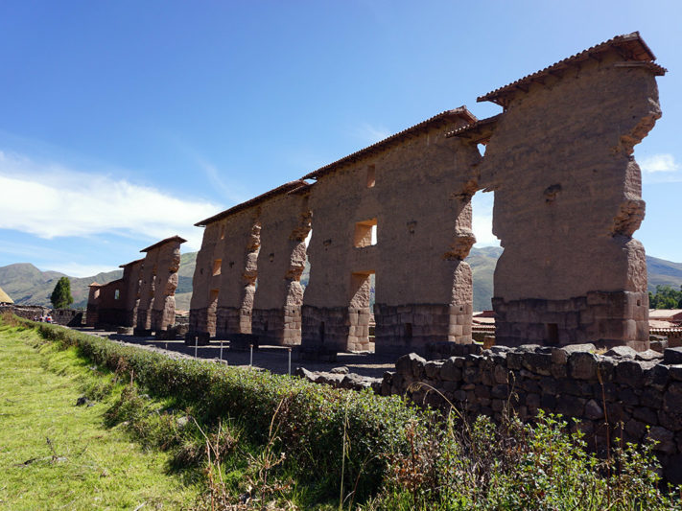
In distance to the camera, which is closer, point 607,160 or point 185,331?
point 607,160

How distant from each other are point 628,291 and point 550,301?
6.09 ft

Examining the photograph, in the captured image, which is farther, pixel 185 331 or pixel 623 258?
pixel 185 331

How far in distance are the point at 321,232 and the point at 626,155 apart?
13.3 metres

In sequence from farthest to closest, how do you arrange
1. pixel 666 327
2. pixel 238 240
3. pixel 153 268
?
pixel 153 268 > pixel 238 240 > pixel 666 327

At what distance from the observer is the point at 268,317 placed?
2413 centimetres

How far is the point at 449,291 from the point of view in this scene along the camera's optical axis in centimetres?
1443

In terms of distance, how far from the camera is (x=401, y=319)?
15967 millimetres

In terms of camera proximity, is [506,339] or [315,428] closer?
[315,428]

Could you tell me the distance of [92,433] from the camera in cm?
768

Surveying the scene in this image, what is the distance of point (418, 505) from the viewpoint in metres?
3.40

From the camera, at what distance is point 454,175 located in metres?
14.8

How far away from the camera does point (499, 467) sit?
11.4ft

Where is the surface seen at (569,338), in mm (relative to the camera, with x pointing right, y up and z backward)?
(5890, -2155, -10852)

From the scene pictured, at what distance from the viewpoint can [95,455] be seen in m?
6.48

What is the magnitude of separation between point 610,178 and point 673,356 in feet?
21.3

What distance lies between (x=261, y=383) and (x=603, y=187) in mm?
9594

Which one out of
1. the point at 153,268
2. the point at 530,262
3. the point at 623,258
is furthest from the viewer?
the point at 153,268

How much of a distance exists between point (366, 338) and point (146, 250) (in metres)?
30.7

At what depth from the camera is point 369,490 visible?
4.20m

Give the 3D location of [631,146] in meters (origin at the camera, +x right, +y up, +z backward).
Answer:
(7.34, 2.76, -10.61)

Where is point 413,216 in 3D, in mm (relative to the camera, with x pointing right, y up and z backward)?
(2776, 1497, -16073)

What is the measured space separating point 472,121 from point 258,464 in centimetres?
1406
